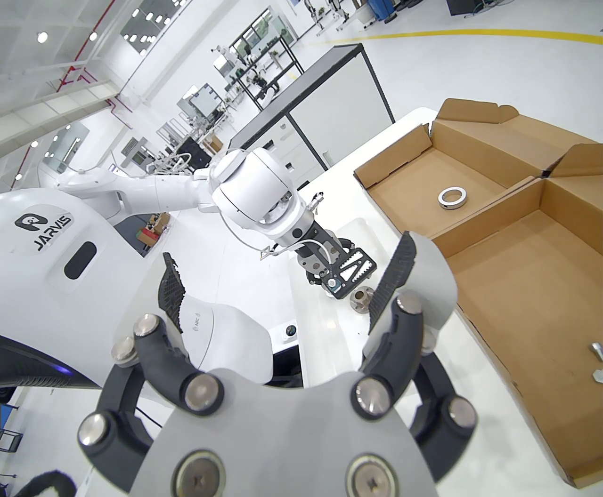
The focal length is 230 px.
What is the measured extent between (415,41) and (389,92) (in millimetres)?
1256

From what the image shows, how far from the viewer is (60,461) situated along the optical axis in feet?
6.856

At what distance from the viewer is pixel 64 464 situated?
6.585 ft

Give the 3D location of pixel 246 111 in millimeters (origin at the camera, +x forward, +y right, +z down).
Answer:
(4909, -924, -2820)

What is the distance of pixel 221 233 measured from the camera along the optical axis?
3345 mm

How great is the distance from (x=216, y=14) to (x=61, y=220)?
6.583 meters

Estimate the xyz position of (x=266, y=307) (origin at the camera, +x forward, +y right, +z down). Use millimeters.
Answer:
(1795, -182, 536)

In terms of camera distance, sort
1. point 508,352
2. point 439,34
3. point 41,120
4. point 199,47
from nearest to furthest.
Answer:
point 508,352, point 439,34, point 41,120, point 199,47

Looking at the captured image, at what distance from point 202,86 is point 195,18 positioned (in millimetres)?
1364

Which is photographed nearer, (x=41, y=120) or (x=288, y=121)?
(x=288, y=121)

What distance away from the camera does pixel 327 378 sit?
404 mm

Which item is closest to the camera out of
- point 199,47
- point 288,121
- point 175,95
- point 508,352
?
point 508,352

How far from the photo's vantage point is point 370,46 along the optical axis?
3.676 m

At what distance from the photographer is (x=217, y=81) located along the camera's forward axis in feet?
17.290

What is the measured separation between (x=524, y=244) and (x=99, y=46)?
7585mm

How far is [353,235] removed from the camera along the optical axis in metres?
0.473

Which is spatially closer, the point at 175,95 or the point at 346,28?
the point at 346,28

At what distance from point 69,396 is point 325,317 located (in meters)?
4.243

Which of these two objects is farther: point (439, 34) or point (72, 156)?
point (72, 156)

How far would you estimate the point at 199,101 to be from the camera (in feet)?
17.035

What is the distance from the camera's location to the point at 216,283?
255.9cm

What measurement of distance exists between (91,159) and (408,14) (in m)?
7.478

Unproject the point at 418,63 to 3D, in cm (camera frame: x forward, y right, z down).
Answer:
(246.8, 152.6, -206.5)
